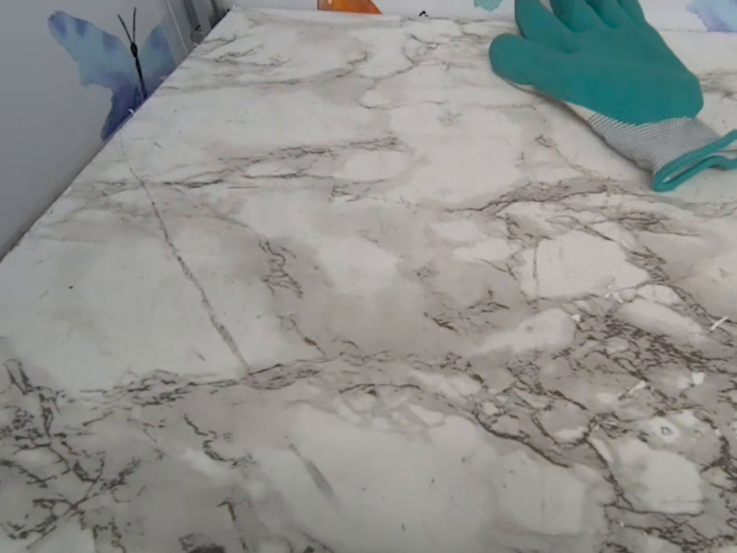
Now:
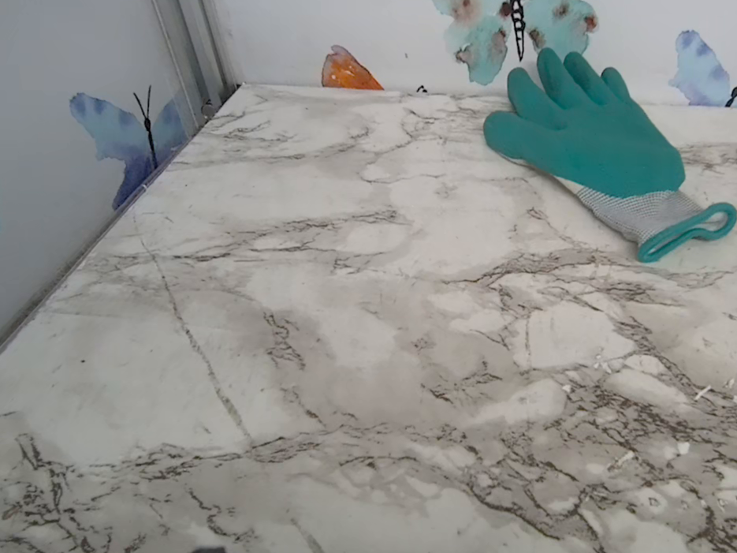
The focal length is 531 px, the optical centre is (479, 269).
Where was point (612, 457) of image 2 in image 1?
[623, 387]
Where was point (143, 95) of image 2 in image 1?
[127, 18]
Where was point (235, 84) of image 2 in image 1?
[225, 8]
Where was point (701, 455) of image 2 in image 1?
[716, 385]
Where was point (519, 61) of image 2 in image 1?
out of view
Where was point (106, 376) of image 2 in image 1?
[96, 303]
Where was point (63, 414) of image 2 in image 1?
[52, 340]
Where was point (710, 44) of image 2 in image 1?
out of view
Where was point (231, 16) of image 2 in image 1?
out of view
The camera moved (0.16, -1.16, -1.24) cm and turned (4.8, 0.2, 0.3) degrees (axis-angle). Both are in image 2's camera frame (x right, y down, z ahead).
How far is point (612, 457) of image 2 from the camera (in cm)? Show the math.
In image 1: (623, 387)
Lens distortion: small, but non-square pixels can throw off triangulation
Depth by eye ≈ 21.2 cm
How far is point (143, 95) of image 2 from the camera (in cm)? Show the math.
In image 1: (127, 18)
Lens distortion: small, but non-square pixels can throw off triangulation
Depth by eye ≈ 42.7 cm
